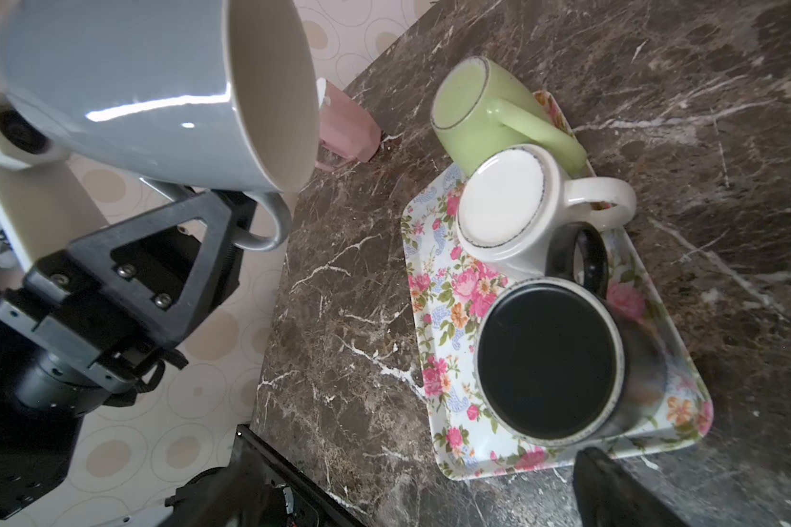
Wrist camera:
(1) Would someone who claims the round grey ceramic mug located at (127, 94) lies right of the image centre be mistaken? Answer in JSON.
Solution: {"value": "yes"}
(2) Would shifting the gripper to the left, as the camera sees it, shrink its sideways misalignment with the round grey ceramic mug located at (127, 94)? Answer in JSON.
Solution: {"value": "yes"}
